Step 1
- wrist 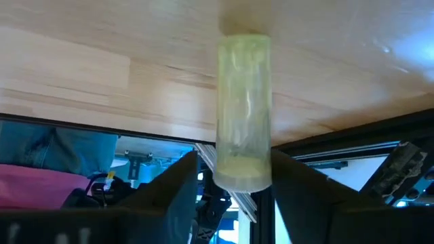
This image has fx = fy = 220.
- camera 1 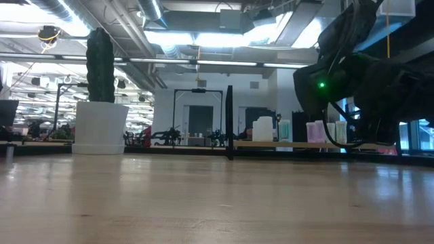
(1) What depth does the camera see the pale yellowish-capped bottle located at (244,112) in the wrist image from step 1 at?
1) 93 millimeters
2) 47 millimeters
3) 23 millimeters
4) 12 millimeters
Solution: 1
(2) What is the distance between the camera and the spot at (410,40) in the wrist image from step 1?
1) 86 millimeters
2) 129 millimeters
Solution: 1
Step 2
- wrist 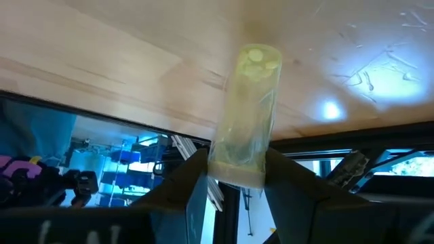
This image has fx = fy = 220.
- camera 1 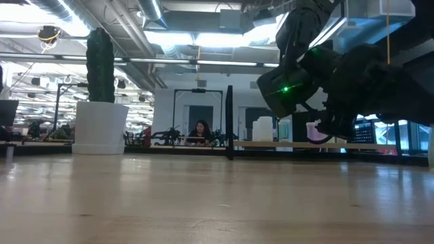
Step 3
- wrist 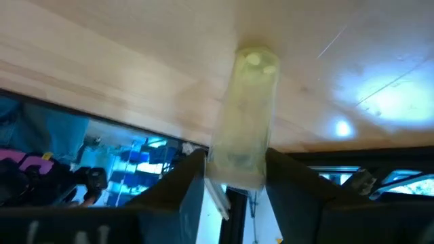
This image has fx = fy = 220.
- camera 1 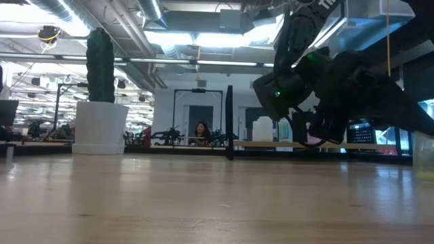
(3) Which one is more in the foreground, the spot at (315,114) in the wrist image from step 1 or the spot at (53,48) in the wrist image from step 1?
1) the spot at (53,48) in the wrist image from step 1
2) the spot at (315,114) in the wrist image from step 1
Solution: 1
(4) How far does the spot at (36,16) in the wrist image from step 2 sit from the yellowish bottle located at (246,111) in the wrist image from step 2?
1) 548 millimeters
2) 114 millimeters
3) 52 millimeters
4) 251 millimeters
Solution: 2
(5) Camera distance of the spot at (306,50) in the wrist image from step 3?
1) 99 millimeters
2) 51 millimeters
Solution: 1
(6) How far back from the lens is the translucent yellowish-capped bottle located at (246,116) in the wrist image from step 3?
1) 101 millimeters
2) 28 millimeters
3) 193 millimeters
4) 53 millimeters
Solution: 1
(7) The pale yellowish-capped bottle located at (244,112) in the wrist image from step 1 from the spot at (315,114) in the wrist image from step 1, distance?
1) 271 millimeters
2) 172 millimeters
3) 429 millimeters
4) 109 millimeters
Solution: 4
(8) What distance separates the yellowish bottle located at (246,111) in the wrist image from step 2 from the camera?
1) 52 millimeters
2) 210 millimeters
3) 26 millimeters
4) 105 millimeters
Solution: 4
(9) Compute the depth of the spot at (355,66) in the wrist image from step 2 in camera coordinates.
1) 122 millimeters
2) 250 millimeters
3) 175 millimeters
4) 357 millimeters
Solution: 1
